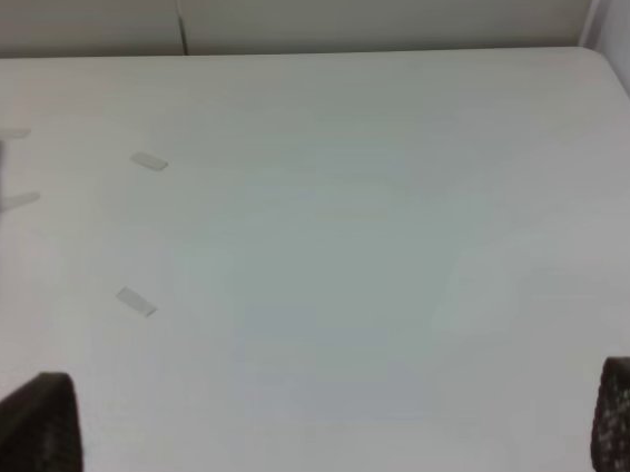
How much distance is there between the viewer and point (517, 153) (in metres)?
0.57

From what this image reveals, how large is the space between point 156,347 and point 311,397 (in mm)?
105

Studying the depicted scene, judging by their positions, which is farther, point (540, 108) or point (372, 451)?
point (540, 108)

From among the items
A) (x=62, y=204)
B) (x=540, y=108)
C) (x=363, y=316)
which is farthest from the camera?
(x=540, y=108)

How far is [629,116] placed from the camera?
1.978 feet

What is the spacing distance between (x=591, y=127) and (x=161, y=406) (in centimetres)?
42.6

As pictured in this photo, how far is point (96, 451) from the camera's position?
388 mm

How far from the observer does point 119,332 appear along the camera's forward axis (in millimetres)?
442

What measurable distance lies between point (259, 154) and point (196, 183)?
60mm

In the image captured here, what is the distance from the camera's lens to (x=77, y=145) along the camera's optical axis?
1.862 feet

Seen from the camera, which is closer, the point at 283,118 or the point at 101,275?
the point at 101,275

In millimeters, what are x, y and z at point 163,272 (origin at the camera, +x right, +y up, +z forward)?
(-107, -25, 477)

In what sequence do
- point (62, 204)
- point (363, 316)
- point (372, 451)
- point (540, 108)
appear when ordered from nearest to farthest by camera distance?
point (372, 451), point (363, 316), point (62, 204), point (540, 108)

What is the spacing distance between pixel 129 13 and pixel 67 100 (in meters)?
0.12

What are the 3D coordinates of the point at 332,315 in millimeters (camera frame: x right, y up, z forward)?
(12, -53, 452)

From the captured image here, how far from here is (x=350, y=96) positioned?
61.8 centimetres

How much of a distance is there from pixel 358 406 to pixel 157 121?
317 mm

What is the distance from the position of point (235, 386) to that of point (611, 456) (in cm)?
31.5

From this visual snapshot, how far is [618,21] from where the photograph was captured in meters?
0.66

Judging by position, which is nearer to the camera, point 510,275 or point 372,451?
point 372,451

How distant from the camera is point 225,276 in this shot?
0.47 meters

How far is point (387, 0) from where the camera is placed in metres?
0.67

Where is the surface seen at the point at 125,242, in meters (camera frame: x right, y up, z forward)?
(-0.138, -0.004, 0.495)
